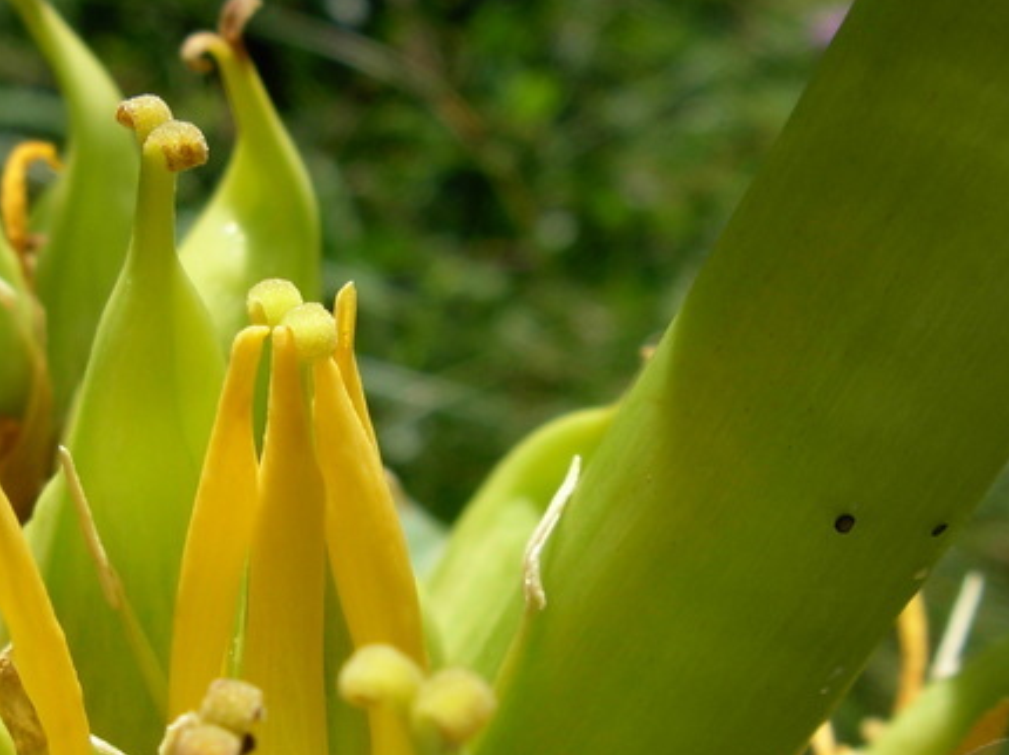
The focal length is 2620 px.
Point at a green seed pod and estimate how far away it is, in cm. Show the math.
Pixel: (134, 456)
Edge pixels: (106, 737), (167, 109)
Apparent size = √((167 - 106)² + (737 - 109)²) = 631 px
Real size ≈ 2.7 cm
Distance = focal length · real size / apparent size = 2620 · 2.7 / 631 = 11.2 cm
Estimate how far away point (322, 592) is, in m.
0.11
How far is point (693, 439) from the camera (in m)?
0.10
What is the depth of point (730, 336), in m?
0.10
